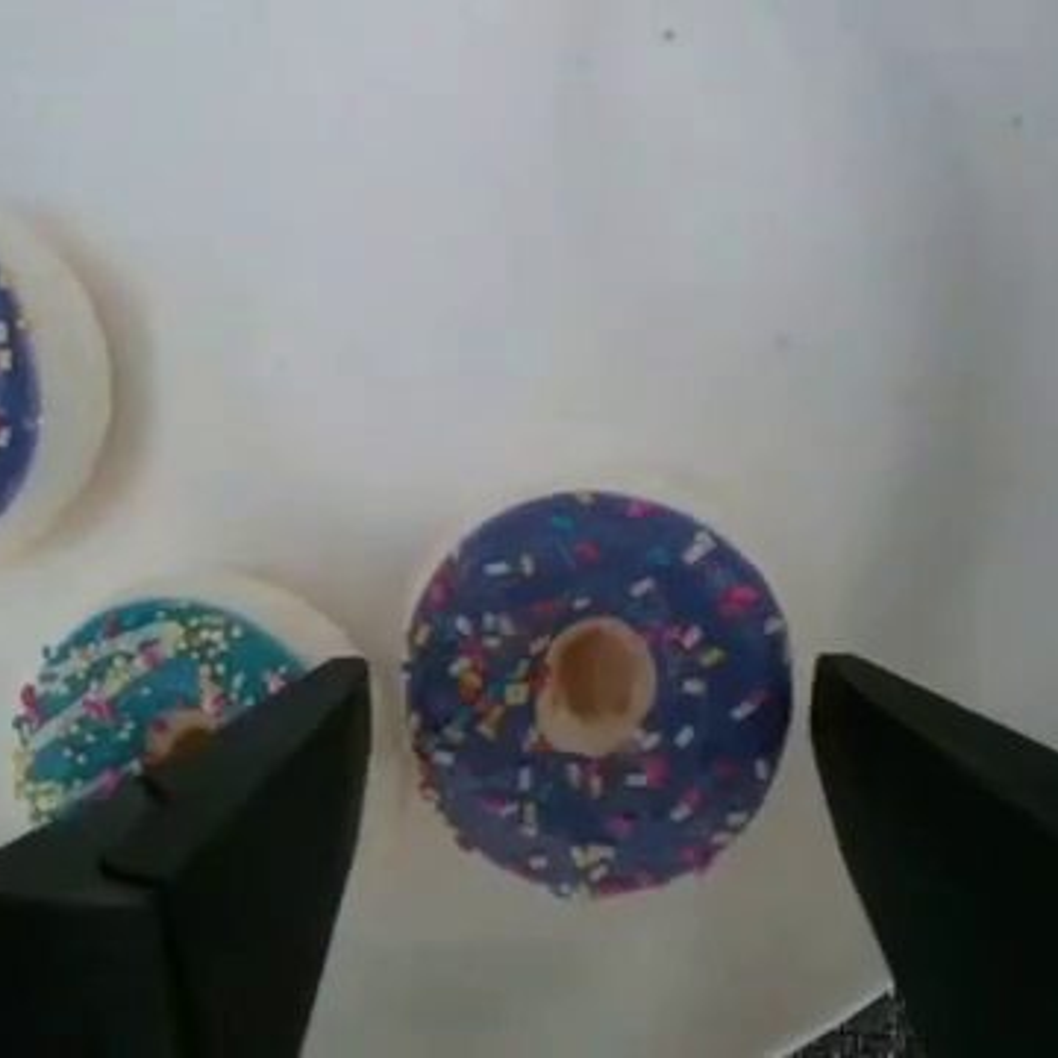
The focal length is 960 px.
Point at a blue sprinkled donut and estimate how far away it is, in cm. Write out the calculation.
Position in the image: (601, 821)
Edges: (585, 496), (612, 895)
Size in the image = sqrt((612 - 585)^2 + (895 - 496)^2) = 400 px
True size: about 4.6 cm
Depth = focal length * true size / size in the image = 960 * 4.6 / 400 = 11.0 cm
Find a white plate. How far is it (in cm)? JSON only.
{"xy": [777, 251], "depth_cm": 11.8}
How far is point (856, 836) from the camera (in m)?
0.094
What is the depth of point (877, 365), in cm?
11.6
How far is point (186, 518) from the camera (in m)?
0.130
